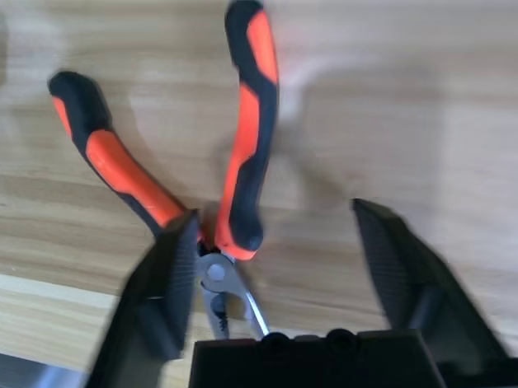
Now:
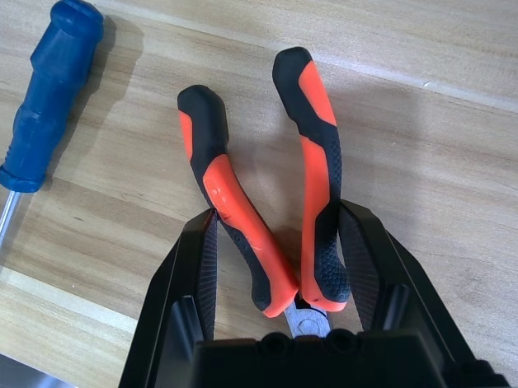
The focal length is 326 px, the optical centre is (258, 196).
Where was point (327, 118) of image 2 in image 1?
moved
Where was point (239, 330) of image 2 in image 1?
hidden
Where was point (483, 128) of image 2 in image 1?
[339, 27]
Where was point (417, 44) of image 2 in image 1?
out of view
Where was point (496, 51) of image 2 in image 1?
out of view
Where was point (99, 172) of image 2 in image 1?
[24, 159]
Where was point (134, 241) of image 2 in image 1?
[67, 216]
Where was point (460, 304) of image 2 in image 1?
hidden
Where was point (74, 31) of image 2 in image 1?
out of view
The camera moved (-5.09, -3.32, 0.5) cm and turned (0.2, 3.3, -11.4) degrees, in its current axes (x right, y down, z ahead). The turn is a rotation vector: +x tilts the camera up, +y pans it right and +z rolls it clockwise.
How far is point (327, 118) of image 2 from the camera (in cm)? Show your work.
Match in image 1: it moved, so can't triangulate
Depth ≈ 11.9 cm
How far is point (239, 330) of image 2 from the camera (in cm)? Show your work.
Match in image 1: hidden, so can't triangulate
Depth ≈ 16.3 cm
